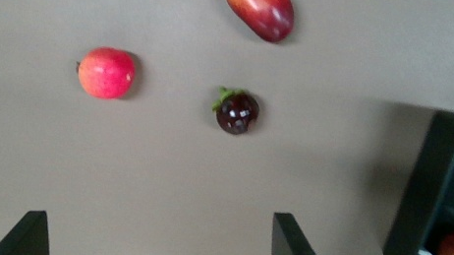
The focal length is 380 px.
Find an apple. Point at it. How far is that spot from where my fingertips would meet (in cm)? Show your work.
Where the fingertips would meet: pixel (160, 232), depth ~ 16.4 cm
Apple: pixel (105, 71), depth ~ 52.9 cm
Forward = object depth - fingertip depth = 52.9 - 16.4 = 36.5 cm
Right of the fingertips ~ -9.8 cm
Down from the fingertips ~ -8.5 cm
Distance = sqrt(forward**2 + right**2 + down**2) = sqrt(36.5**2 + (-9.8)**2 + (-8.5)**2) = 38.7 cm
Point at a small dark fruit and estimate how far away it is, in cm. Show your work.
Position in the image: (236, 108)
Edge pixels: (226, 131), (244, 90)
Size in the image = sqrt((244 - 226)**2 + (131 - 90)**2) = 45 px
Real size ~ 6.2 cm
Depth = focal length * real size / size in the image = 380 * 6.2 / 45 = 52.4 cm
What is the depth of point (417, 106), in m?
0.509
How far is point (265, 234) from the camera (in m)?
0.572
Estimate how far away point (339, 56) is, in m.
0.523
